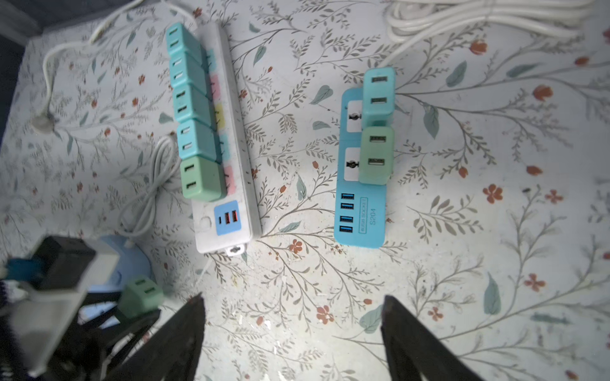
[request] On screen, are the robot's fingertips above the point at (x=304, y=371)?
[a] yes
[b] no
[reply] [a]
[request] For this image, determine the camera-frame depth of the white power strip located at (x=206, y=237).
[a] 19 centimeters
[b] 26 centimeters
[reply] [b]
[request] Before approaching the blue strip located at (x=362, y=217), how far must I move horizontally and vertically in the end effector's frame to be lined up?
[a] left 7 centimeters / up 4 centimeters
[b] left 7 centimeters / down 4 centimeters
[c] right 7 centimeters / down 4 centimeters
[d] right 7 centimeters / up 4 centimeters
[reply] [c]
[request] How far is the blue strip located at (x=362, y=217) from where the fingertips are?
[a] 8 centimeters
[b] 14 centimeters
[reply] [b]
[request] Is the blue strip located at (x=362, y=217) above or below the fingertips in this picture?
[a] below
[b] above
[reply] [b]
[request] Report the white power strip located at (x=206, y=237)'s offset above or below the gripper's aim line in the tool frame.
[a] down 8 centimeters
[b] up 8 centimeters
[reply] [a]
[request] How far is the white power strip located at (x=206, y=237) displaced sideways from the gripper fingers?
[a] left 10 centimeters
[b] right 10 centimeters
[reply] [a]
